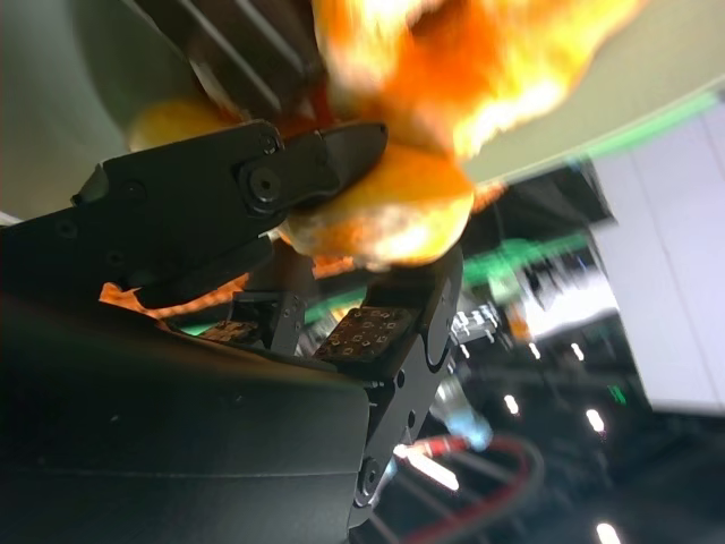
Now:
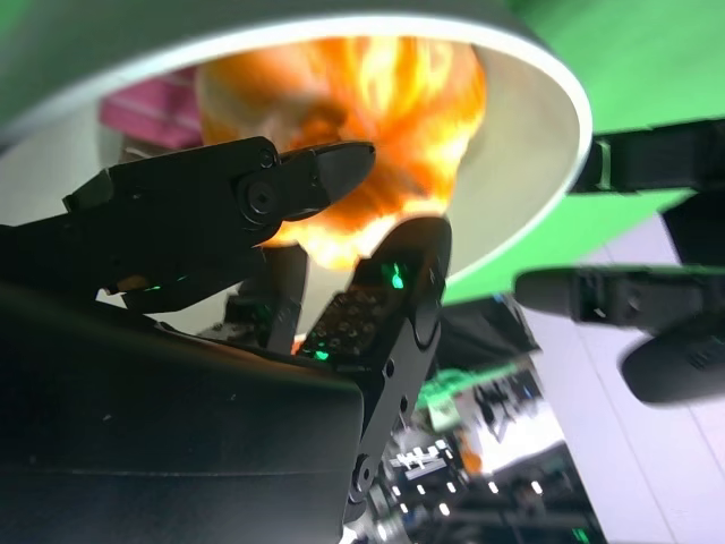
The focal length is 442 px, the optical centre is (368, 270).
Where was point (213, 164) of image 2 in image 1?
on the gripper
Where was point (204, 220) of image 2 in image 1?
on the gripper
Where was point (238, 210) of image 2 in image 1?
on the gripper
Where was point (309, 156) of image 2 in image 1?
on the gripper
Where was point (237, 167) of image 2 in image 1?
on the gripper
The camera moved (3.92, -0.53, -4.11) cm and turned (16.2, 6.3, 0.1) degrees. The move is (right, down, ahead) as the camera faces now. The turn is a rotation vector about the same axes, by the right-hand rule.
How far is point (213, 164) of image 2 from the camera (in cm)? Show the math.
Same point in image 1: it moves with the camera, so can't triangulate
Estimated depth ≈ 9.9 cm
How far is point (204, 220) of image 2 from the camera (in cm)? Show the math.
Same point in image 1: it moves with the camera, so can't triangulate
Estimated depth ≈ 10.0 cm
